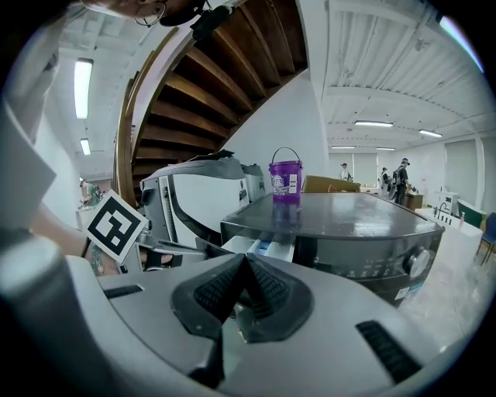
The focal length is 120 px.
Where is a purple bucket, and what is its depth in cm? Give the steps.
Location: (284, 173)
Edges: (270, 174), (301, 174)
Apparent size = 301 - 270 = 31 px
Actual size ~ 13.9 cm
Distance = focal length * actual size / apparent size = 120 * 13.9 / 31 = 53.8 cm
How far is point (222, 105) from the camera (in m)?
1.235
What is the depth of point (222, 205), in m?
0.560
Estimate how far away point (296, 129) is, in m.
1.412
